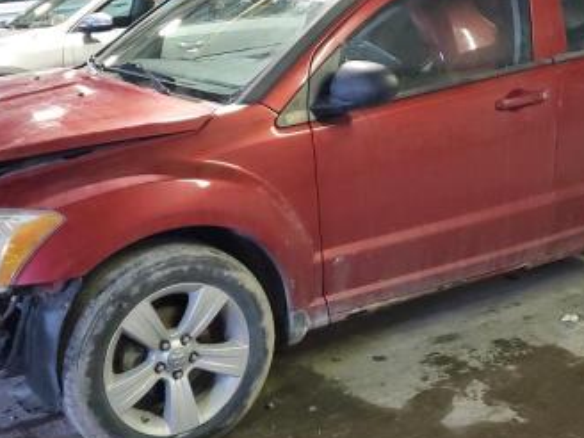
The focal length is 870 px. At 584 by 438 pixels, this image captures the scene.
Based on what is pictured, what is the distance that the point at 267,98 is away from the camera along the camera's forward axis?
2.88 metres

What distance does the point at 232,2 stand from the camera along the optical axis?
3606 millimetres

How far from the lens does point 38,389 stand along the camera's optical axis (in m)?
2.71

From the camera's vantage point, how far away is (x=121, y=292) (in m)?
2.61

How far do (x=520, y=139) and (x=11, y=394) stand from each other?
85.9 inches

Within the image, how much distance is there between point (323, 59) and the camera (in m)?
2.97

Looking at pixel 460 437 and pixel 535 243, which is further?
pixel 535 243

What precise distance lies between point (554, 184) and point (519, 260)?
1.11 ft

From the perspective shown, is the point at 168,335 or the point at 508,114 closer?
the point at 168,335

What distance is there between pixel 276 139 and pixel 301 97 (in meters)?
0.18

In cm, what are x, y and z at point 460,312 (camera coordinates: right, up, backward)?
(75, -42, -387)

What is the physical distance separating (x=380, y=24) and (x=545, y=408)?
1.48m

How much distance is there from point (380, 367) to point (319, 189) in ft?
2.83

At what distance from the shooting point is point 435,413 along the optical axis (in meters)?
3.05

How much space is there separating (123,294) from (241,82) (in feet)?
2.82

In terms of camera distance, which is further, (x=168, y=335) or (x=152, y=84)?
(x=152, y=84)

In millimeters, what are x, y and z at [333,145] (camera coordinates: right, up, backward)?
(142, 249, -2942)

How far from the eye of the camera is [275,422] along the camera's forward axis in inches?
119

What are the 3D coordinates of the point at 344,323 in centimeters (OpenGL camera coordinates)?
(23, -46, -380)

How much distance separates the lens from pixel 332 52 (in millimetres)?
2979

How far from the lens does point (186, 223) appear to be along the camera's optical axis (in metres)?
2.68
